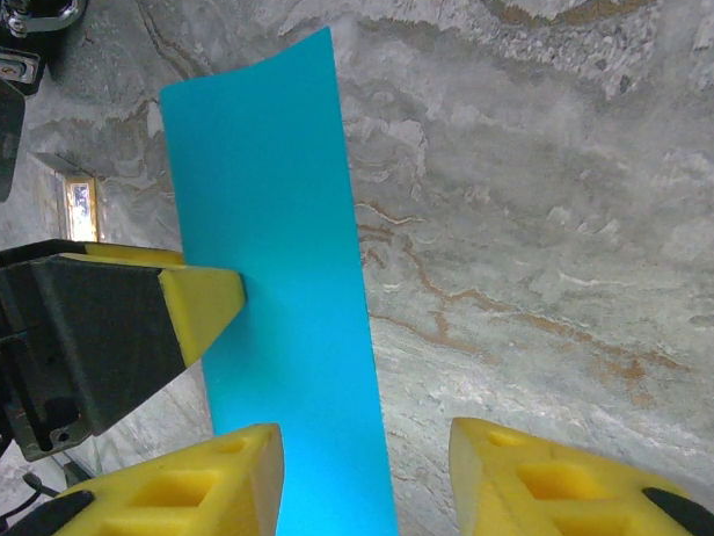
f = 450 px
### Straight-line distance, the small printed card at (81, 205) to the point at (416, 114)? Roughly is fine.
0.28m

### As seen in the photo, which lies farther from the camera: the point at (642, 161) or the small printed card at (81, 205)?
the small printed card at (81, 205)

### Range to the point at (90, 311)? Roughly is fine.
0.14m

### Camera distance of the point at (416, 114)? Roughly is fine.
0.13m

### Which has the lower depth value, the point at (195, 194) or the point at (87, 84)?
the point at (195, 194)

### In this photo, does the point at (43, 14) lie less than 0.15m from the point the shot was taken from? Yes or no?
no

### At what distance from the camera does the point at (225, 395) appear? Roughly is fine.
0.22m

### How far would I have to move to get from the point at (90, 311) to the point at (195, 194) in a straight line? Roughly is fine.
0.07m

